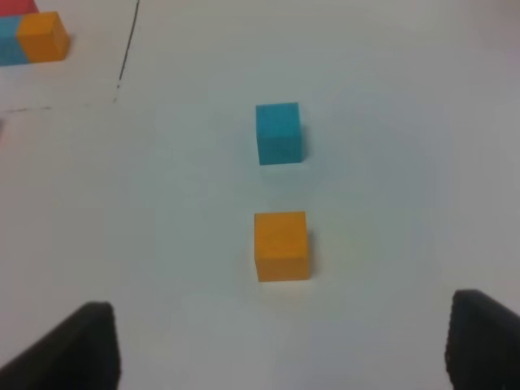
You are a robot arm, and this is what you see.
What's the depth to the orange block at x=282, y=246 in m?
0.364 m
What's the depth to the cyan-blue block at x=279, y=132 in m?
0.433 m
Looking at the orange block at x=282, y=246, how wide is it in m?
0.040 m
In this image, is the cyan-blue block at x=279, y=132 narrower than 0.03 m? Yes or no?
No
